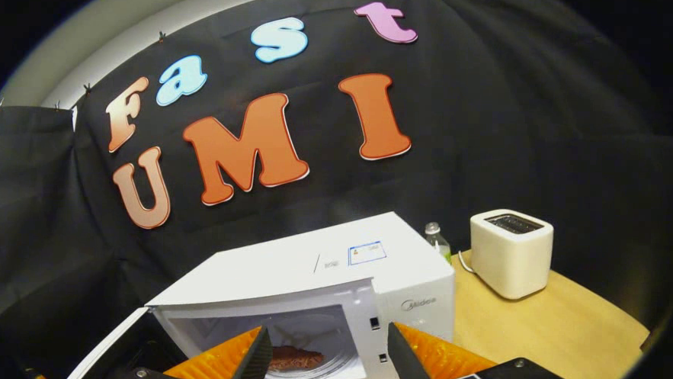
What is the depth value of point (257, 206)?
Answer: It's 0.723 meters away.
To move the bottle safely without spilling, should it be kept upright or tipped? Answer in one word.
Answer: Upright
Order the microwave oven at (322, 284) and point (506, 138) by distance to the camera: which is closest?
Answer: The microwave oven at (322, 284) is closest.
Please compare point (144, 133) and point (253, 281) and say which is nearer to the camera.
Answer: point (253, 281)
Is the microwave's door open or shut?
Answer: Open
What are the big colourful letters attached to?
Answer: The black cloth backdrop
